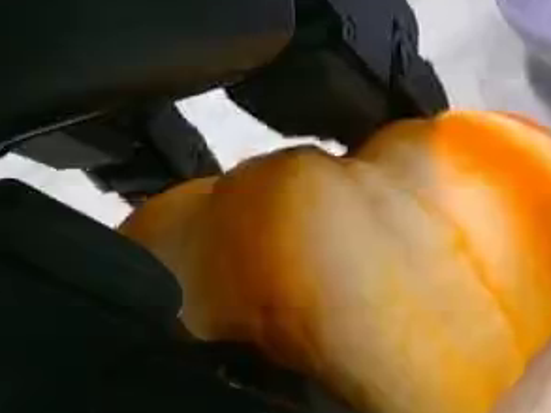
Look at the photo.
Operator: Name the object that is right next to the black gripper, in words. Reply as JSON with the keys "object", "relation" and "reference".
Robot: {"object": "bread", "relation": "next to", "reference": "black gripper"}
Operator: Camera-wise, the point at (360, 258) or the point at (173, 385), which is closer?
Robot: It's the point at (173, 385).
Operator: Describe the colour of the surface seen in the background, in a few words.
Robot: A whitish, pale surface
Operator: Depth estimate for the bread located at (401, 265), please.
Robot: Somewhere near 114 millimeters.
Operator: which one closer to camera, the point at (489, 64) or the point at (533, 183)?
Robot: The point at (533, 183), by the look of it.
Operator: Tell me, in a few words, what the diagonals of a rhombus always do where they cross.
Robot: Bisect each other at right angles
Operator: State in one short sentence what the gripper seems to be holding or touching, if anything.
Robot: The gripper appears to be touching or holding a golden-brown, bread-like item.
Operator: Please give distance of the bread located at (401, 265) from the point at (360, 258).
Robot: Straight line: 7 millimeters.
